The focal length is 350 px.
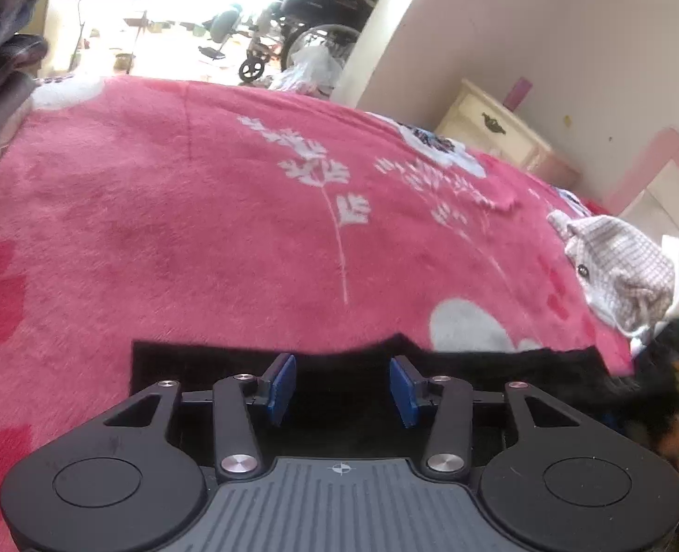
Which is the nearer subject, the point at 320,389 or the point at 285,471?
the point at 285,471

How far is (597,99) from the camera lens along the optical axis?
1.080 m

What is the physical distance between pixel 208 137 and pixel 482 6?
59.46 inches

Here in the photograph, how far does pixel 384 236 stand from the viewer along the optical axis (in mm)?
295

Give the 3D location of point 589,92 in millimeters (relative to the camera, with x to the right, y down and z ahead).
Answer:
(1106, -825, 1106)

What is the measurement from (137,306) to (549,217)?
0.652 metres

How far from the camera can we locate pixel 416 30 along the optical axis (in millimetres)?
1177

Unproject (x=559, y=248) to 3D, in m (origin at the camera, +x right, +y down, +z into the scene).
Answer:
(0.366, -0.047, 0.504)

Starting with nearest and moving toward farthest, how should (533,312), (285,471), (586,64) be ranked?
(285,471) → (533,312) → (586,64)

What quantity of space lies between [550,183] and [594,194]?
0.264 metres

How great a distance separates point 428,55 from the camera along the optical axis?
4.141ft

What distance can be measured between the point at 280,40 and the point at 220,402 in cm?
197.1

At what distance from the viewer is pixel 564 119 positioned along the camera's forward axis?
1244 mm

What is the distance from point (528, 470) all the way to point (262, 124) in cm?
36.1

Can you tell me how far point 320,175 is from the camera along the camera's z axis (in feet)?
1.027

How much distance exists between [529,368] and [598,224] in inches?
17.16

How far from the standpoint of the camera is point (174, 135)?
0.268m

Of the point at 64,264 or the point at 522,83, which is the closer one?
the point at 64,264

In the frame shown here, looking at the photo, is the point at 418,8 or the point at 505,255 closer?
the point at 505,255

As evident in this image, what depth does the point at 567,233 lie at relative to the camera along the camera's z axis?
0.538 m

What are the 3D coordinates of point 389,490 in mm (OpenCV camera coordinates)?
(9, 39, 55)

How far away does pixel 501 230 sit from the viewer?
429 mm

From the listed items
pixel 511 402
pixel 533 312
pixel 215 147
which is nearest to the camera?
pixel 511 402
